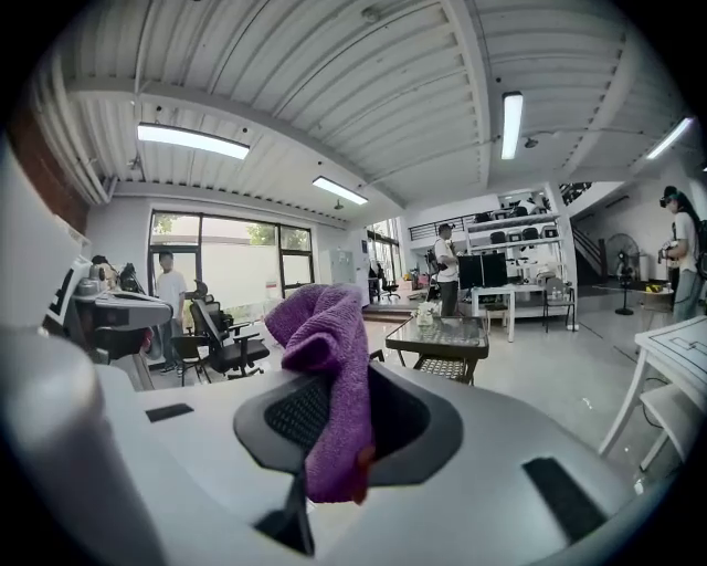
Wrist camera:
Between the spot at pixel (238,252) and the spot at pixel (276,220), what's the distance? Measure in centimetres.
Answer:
118.8
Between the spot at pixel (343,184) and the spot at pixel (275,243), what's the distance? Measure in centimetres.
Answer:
213.2
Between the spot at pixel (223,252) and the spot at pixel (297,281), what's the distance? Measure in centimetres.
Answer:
189.4
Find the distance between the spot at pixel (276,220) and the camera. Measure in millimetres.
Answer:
3716
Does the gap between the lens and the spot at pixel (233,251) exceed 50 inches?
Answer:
Yes.
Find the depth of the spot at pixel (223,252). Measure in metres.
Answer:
2.933
